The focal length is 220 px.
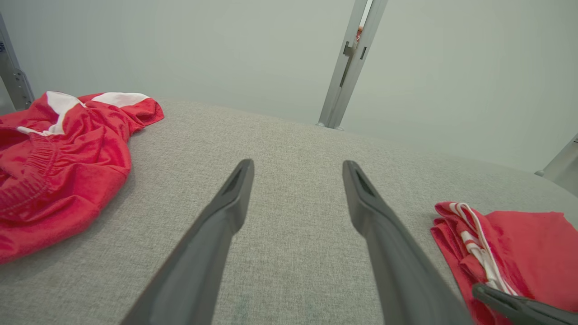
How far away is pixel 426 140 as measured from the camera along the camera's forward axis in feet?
2.617

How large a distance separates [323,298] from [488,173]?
17.88 inches

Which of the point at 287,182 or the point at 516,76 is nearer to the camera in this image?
the point at 287,182

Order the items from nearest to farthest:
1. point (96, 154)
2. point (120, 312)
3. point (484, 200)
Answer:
1. point (120, 312)
2. point (96, 154)
3. point (484, 200)

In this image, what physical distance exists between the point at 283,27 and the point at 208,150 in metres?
0.475

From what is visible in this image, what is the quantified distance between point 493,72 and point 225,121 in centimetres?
82.9

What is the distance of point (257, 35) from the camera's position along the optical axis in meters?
0.608

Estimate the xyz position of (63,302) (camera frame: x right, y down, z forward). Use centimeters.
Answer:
(-14.6, 9.5, 13.3)

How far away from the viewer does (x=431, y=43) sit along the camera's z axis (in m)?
0.617

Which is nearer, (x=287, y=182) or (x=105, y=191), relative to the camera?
(x=105, y=191)

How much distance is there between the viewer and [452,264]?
21.0 centimetres

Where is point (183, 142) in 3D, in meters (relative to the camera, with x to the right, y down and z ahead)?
(-0.137, -0.017, 0.288)

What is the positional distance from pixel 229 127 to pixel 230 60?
389 millimetres

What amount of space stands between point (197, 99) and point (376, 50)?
0.564 meters

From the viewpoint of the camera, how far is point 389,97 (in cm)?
70.8

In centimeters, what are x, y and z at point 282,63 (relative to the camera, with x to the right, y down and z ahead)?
(-1.7, -27.2, 64.9)

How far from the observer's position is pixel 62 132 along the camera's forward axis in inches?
8.99

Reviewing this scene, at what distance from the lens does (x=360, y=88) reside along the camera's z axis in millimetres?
691

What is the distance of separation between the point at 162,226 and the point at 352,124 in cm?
68.3

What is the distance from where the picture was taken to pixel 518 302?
0.149 metres

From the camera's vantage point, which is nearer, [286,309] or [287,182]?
[286,309]

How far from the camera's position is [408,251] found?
6.2 cm

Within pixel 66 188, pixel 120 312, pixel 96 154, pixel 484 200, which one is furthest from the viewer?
pixel 484 200
